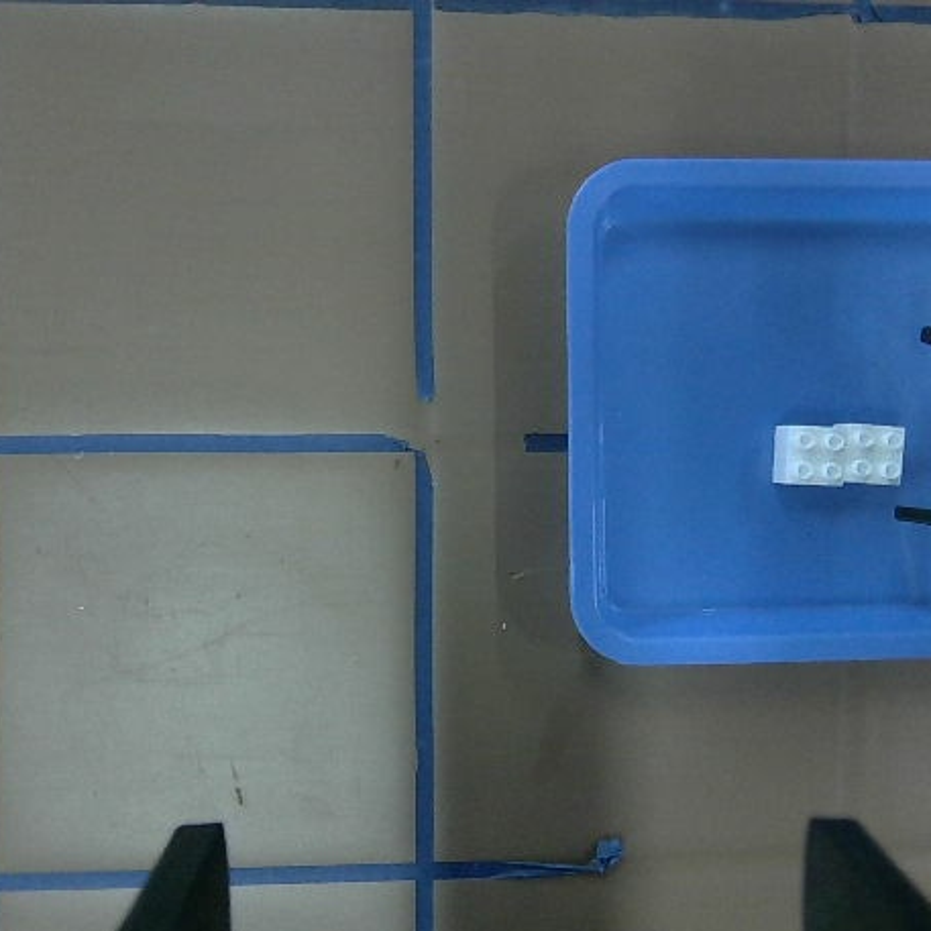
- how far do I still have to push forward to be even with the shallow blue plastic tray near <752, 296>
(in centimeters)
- Approximately 38.6 centimeters.
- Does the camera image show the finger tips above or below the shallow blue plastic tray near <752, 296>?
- The finger tips appear below the shallow blue plastic tray near <752, 296> in the camera image.
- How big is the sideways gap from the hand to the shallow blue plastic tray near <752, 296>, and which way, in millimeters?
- About 155 millimeters right, I think.
